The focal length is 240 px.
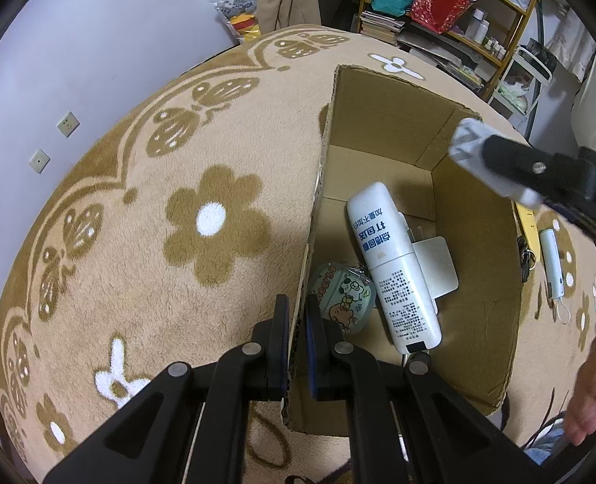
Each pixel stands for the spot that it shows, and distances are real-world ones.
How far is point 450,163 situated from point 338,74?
0.150 m

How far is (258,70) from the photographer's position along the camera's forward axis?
0.320 metres

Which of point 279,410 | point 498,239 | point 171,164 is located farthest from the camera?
point 171,164

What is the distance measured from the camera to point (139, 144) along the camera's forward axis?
0.268 metres

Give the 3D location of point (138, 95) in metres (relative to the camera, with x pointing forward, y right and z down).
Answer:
(0.757, -0.728, -0.671)

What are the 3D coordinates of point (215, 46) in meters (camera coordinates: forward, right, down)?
(0.856, -0.419, -0.994)

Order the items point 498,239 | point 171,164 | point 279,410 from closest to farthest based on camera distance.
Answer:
point 498,239 < point 279,410 < point 171,164

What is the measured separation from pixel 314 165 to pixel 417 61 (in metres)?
0.411

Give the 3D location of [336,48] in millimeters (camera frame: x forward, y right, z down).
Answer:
(352, 76, -381)

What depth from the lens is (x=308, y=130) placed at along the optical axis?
0.263m

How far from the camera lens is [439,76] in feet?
1.125

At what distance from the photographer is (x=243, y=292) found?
0.202m

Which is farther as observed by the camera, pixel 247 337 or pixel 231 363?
pixel 247 337

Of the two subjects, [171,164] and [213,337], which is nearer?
[213,337]

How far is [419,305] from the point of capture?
6.22 inches

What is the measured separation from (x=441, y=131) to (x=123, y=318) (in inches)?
14.45

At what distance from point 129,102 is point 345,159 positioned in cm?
109.9

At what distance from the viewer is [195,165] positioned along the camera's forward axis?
0.806ft

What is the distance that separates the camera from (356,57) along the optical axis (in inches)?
13.18

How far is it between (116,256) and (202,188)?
0.408 feet

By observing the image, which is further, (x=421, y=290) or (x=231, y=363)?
(x=421, y=290)

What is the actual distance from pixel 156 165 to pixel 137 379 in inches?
9.72

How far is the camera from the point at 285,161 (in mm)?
247
